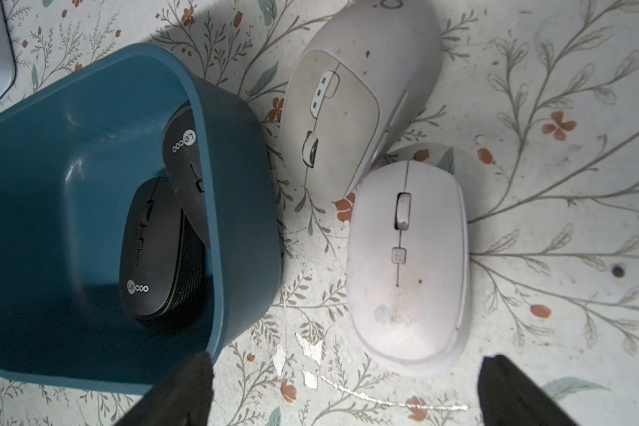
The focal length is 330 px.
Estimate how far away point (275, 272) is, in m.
0.20
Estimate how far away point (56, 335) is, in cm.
25.4
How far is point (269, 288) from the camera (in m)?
0.19
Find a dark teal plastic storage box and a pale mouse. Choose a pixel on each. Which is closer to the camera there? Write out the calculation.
Dark teal plastic storage box: pixel (60, 159), depth ≈ 27.7 cm
Pale mouse: pixel (407, 256), depth ≈ 15.2 cm
Depths: 15.2 < 27.7
Answer: pale mouse
